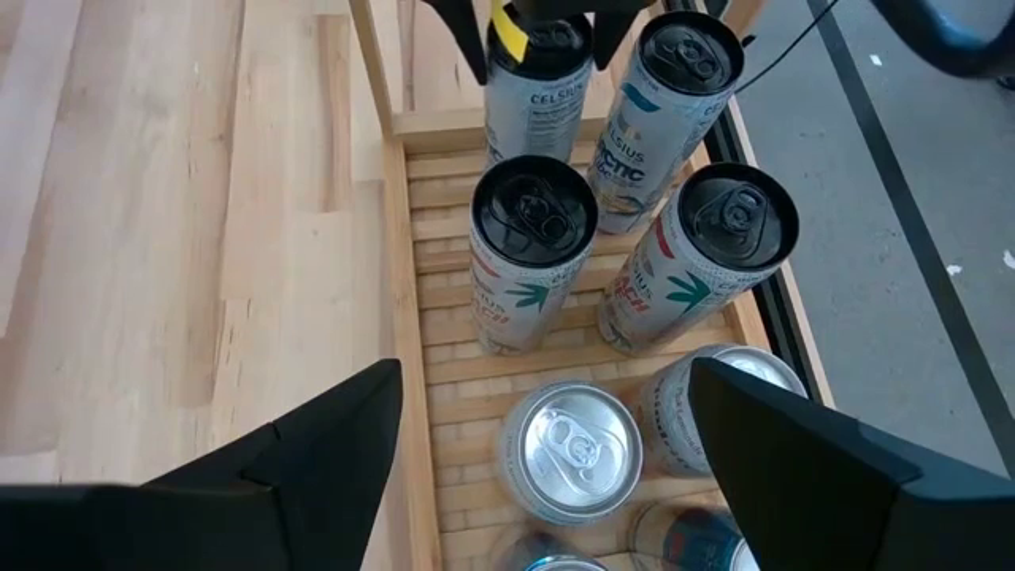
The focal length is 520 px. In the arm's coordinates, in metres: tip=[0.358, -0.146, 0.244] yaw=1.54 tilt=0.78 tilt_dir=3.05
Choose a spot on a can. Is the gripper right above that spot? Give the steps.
Can: at (685, 68)
Spot straight below the gripper: (508, 450)
Error right in the image ~ 0.087 m
Error up in the image ~ 0.181 m
Image right, in the arm's axes = (cos(yaw), sin(yaw)) = (cos(1.54), sin(1.54)) = (0.031, 1.000)
Image up, in the arm's axes = (-sin(yaw), cos(yaw)) = (-1.000, 0.031)
Move = error right * image right + error up * image up = 0.087 * (0.031, 1.000) + 0.181 * (-1.000, 0.031) = (-0.178, 0.093) m
Goal = tip + move = (0.358, -0.146) + (-0.178, 0.093) = (0.180, -0.053) m
Distance to move = sqrt((-0.178)**2 + 0.093**2) = 0.201 m
Lined up (within 0.02 m)? 0.201 >= 0.02, so no
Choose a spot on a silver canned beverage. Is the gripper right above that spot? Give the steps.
Silver canned beverage: at (533, 92)
Spot straight below the gripper: (508, 450)
Error right in the image ~ 0.009 m
Error up in the image ~ 0.161 m
Image right, in the arm's axes = (cos(yaw), sin(yaw)) = (cos(1.54), sin(1.54)) = (0.031, 1.000)
Image up, in the arm's axes = (-sin(yaw), cos(yaw)) = (-1.000, 0.031)
Move = error right * image right + error up * image up = 0.009 * (0.031, 1.000) + 0.161 * (-1.000, 0.031) = (-0.161, 0.014) m
Goal = tip + move = (0.358, -0.146) + (-0.161, 0.014) = (0.197, -0.132) m
Distance to move = sqrt((-0.161)**2 + 0.014**2) = 0.162 m
Lined up (within 0.02 m)? 0.162 >= 0.02, so no
